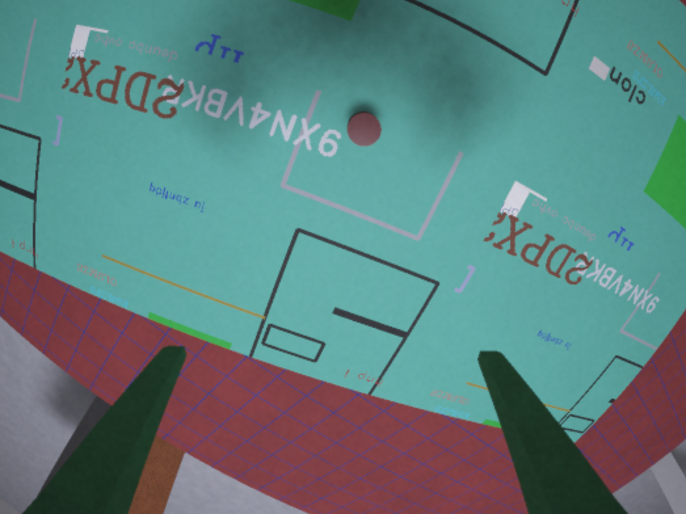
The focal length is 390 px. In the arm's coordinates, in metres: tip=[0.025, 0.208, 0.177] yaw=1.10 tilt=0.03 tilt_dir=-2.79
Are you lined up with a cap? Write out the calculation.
Cap: at (363, 129)
Spot straight below the gripper: (338, 224)
Gap right in the image ≈ 0.013 m
Gap up in the image ≈ 0.056 m
Image right, in the arm's axes = (cos(yaw), sin(yaw)) = (cos(1.10), sin(1.10)) = (0.454, 0.891)
Image up, in the arm's axes = (-sin(yaw), cos(yaw)) = (-0.891, 0.454)
Move = gap right · image right + gap up · image up = 0.013 · (0.454, 0.891) + 0.056 · (-0.891, 0.454) = (-0.044, 0.037) m
New position = tip + move = (0.025, 0.208) + (-0.044, 0.037) = (-0.019, 0.245) m
Length of the move = √((-0.044)² + 0.037²) = 0.057 m
Lined up (within 0.02 m)? 0.057 ≥ 0.02, so no
